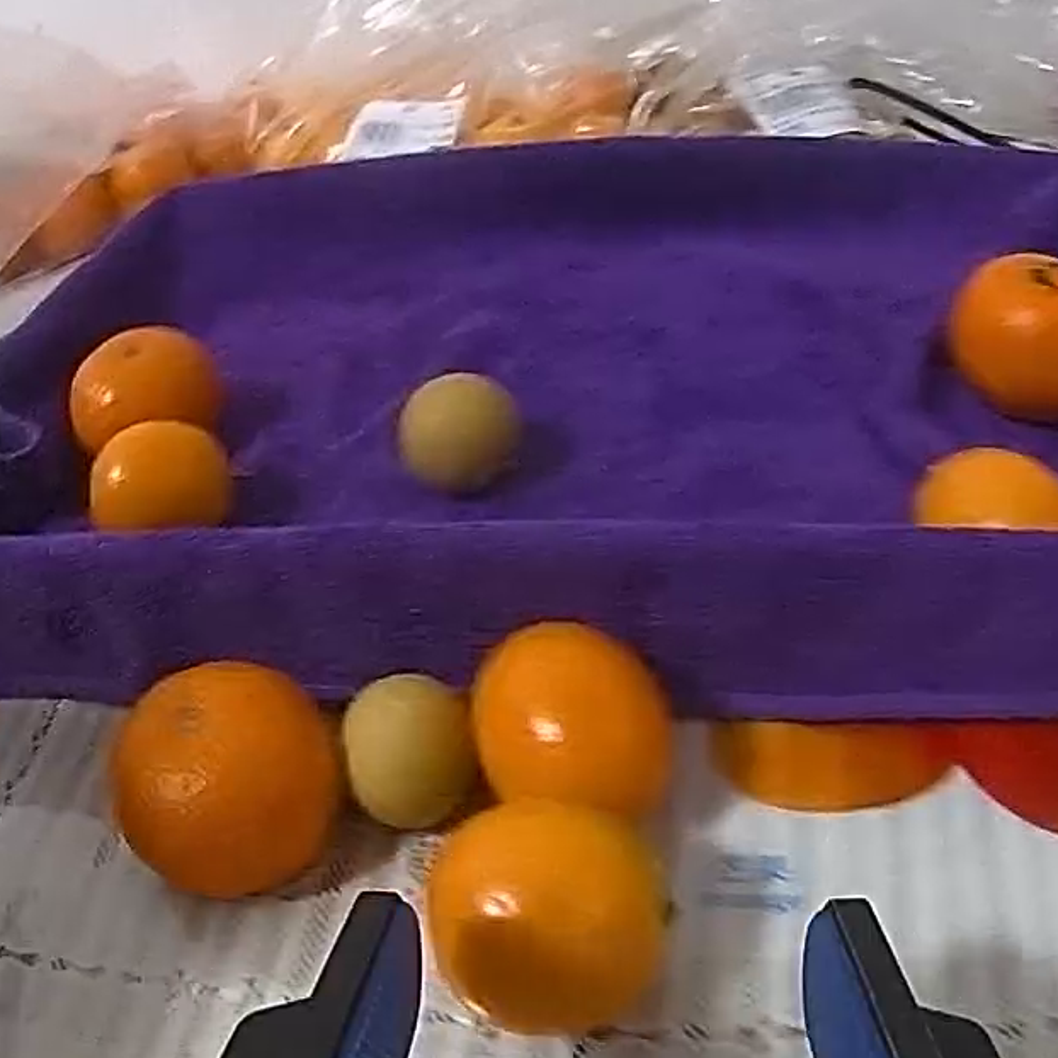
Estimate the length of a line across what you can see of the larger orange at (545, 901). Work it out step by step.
Real span ≈ 3.2 cm
Edge pixels: (545, 802), (545, 1033)
Apparent span = 1033 - 802 = 231 px
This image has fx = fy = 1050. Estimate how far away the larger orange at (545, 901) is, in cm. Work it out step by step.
Distance = focal length · real span / apparent span = 1050 · 3.2 / 231 = 14.5 cm
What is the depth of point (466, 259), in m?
0.321
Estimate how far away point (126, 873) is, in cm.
17.3
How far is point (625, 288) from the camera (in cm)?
29.8
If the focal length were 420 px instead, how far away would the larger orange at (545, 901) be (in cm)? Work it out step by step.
Distance = focal length · real span / apparent span = 420 · 3.2 / 231 = 5.8 cm
